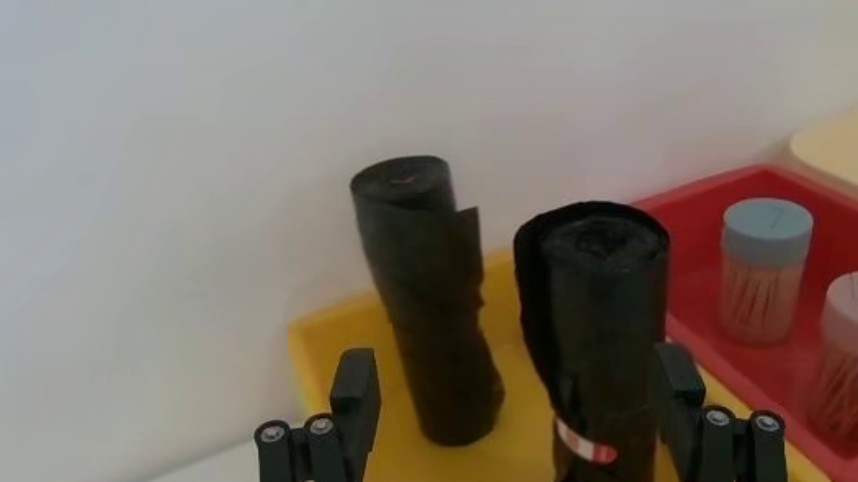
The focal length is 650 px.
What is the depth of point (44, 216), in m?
0.281
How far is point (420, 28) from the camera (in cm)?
33.2
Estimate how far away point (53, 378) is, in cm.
31.8
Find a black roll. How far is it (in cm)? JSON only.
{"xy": [422, 249], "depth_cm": 28.8}
